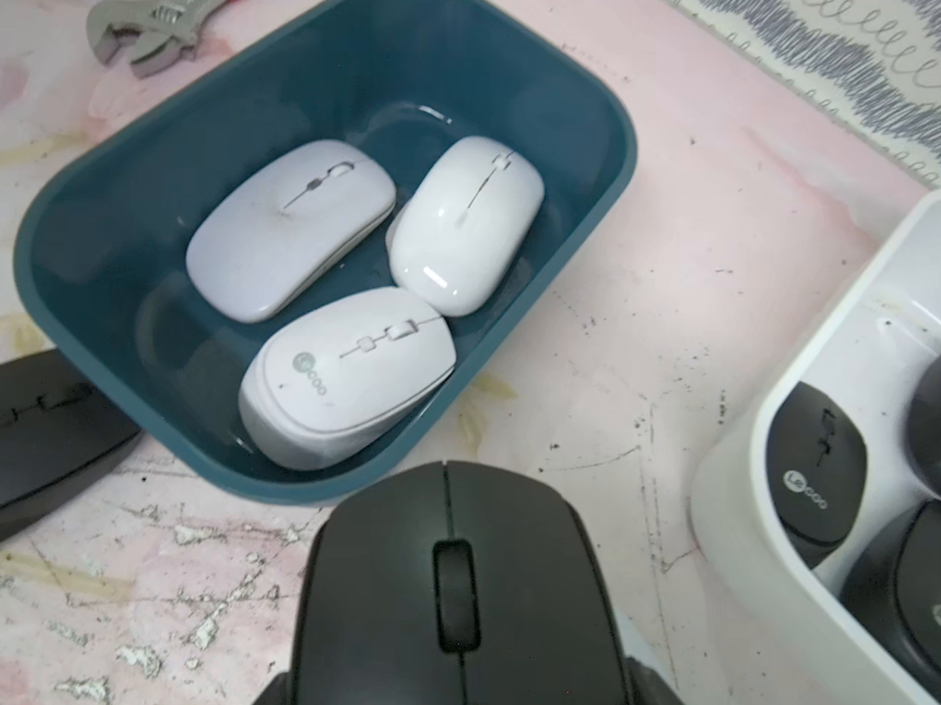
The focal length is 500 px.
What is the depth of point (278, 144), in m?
0.248
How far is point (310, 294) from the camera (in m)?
0.251
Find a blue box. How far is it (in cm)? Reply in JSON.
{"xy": [404, 68], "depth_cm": 27.9}
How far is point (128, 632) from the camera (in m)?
0.193
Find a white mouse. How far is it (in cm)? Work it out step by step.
Position in the image: (316, 200)
Endpoints: (204, 296), (366, 155)
Apparent size = √((366 − 204)² + (296 − 155)²) = 215 px
Actual size ≈ 10.5 cm
Depth = focal length × actual size ÷ apparent size = 500 × 10.5 ÷ 215 = 24.4 cm
